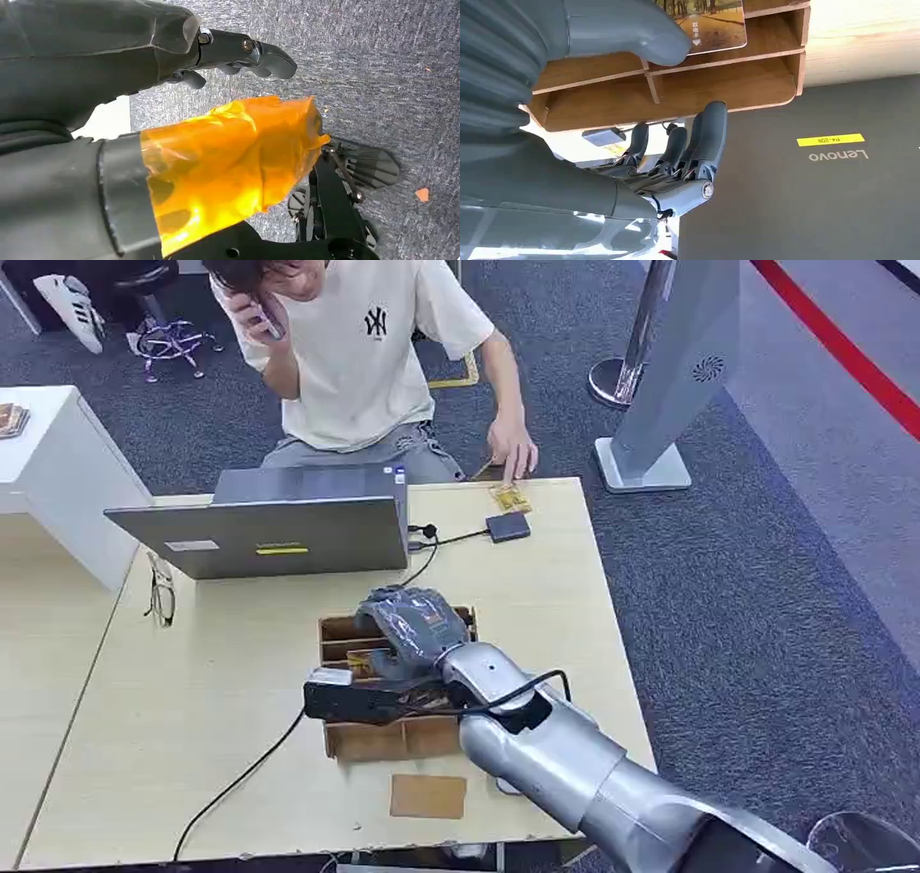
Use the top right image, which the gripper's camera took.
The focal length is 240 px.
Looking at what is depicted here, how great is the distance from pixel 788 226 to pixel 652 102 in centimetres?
17.6

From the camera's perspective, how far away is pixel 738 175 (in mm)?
276

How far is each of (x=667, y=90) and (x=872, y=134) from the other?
259 millimetres

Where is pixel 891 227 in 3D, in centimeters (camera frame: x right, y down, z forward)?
(18.1, 8.7, 21.0)

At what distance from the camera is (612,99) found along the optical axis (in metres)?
0.185

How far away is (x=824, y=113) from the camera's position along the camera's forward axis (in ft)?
1.037

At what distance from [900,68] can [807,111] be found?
151 millimetres

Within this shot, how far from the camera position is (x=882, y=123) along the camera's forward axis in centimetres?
28.8

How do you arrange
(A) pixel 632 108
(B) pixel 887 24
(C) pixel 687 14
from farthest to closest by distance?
(B) pixel 887 24, (A) pixel 632 108, (C) pixel 687 14

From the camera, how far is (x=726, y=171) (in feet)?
0.929

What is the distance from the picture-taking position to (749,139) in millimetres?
310

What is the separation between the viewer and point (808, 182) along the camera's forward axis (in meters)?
0.254

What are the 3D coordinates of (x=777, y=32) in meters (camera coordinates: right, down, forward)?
(0.056, -0.065, 0.150)

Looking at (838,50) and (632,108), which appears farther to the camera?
(838,50)

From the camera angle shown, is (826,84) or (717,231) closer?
(717,231)

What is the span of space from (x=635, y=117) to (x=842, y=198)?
0.218 m

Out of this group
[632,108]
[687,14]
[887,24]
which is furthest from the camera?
[887,24]

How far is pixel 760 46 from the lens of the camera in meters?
0.147

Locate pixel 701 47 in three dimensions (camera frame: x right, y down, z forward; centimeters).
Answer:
(0.6, -4.5, 12.3)

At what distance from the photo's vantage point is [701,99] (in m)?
0.172

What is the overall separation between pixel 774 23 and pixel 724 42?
0.057 meters

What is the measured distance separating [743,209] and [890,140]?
0.192 metres
